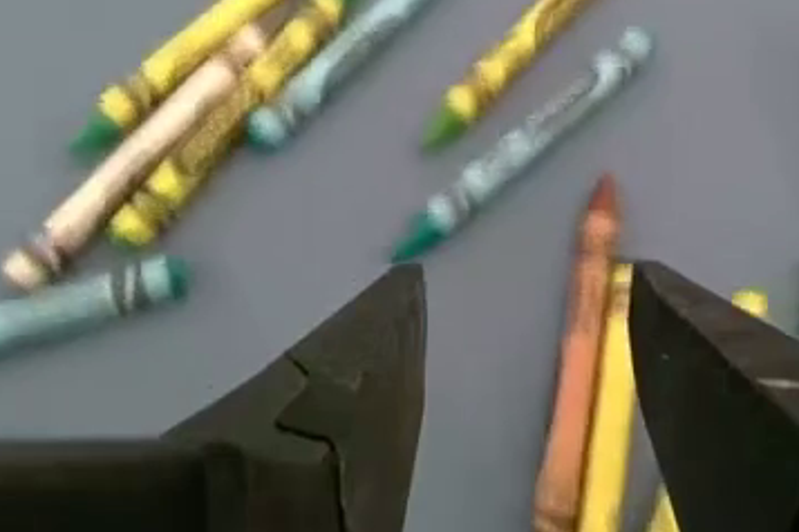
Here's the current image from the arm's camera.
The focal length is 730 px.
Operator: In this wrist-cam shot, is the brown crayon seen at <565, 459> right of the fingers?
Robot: yes
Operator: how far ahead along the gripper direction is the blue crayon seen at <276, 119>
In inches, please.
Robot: Approximately 2.8 inches.
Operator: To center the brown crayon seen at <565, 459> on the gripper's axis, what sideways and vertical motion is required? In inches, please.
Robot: The sideways and vertical offset from the gripper's axis to the brown crayon seen at <565, 459> is 0.4 inches right and 2.0 inches down.
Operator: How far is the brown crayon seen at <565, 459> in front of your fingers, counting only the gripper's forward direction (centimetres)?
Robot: Around 2.4 centimetres forward.
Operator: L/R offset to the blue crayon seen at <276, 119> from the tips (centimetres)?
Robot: 5.5 centimetres left to line up with the blue crayon seen at <276, 119>.
